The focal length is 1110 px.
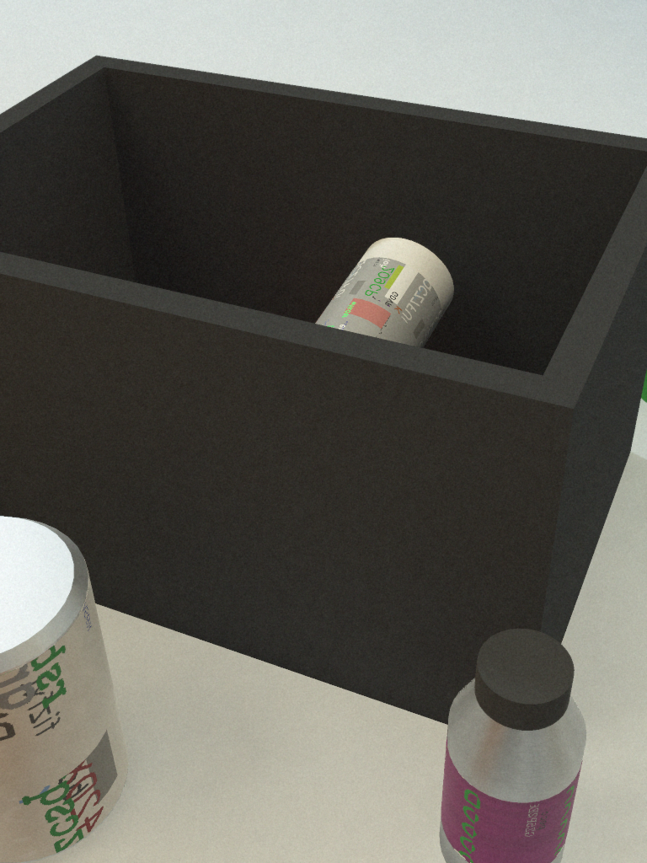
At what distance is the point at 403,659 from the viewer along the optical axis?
17.19 inches

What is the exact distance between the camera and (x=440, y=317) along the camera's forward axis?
0.521 metres

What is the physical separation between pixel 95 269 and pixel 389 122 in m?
0.183

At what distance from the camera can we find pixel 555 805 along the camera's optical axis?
36.1 centimetres

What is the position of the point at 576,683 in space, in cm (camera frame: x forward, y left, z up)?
(46.4, -10.6, -10.5)

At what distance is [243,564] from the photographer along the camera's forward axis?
0.443 metres

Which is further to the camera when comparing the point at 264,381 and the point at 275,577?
the point at 275,577

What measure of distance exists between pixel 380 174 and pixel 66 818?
1.037 feet

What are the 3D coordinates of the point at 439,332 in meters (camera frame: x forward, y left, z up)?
(0.570, -0.059, 0.051)

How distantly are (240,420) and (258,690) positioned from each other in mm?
132

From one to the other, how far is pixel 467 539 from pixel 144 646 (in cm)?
17.2

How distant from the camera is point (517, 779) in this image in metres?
0.348

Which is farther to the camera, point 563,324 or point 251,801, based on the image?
point 563,324

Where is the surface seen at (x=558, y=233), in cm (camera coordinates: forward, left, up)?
(51.0, -10.8, 9.1)

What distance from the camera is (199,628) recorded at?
483 mm

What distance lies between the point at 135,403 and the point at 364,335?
3.87 inches

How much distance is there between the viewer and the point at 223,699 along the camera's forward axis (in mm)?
462

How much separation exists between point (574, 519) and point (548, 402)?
89mm

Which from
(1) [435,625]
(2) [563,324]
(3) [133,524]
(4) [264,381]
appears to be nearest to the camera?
(4) [264,381]

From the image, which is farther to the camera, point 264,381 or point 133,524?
point 133,524

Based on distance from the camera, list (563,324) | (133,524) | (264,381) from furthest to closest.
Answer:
1. (563,324)
2. (133,524)
3. (264,381)

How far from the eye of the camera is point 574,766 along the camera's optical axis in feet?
1.162

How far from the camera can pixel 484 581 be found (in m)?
0.392
